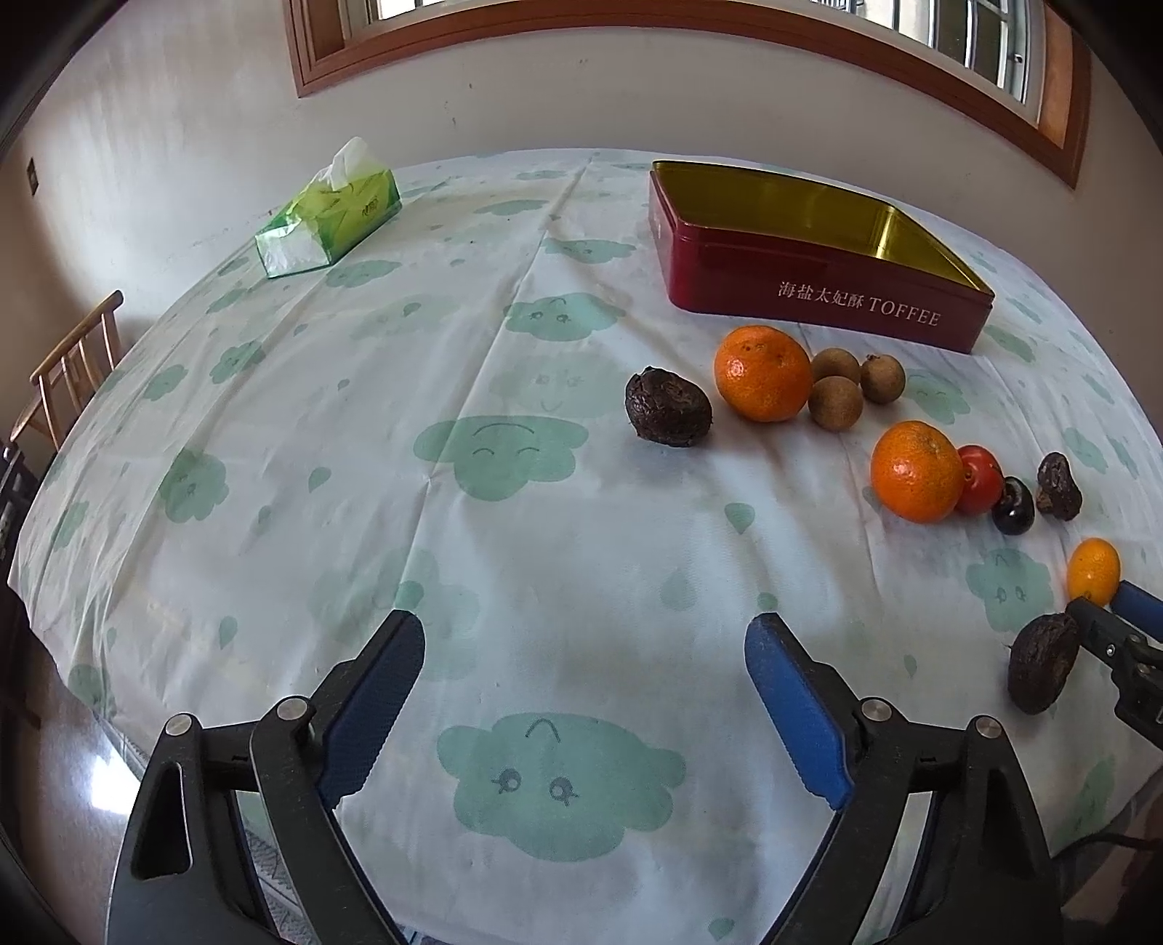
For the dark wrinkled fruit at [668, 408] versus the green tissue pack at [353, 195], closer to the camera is the dark wrinkled fruit.
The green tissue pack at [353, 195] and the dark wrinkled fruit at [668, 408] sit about 38.4 centimetres from each other.
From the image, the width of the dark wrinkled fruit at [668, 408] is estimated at 3.4 centimetres.
